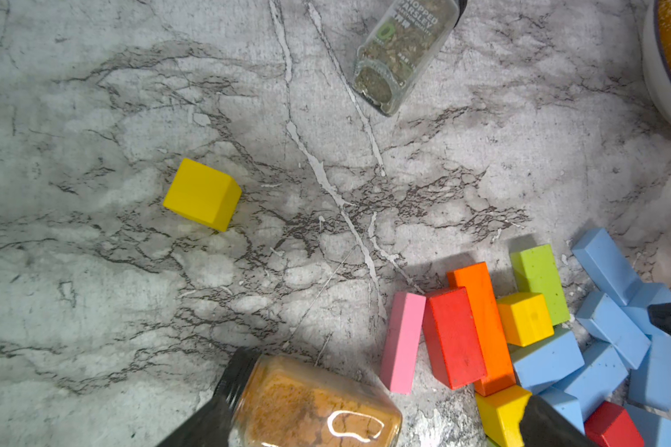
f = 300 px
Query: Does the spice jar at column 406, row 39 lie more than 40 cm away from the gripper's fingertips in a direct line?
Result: no
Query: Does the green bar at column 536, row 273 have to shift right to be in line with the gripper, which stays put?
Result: no
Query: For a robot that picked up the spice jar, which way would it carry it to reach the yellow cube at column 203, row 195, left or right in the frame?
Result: left
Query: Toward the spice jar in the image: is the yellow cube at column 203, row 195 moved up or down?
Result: up
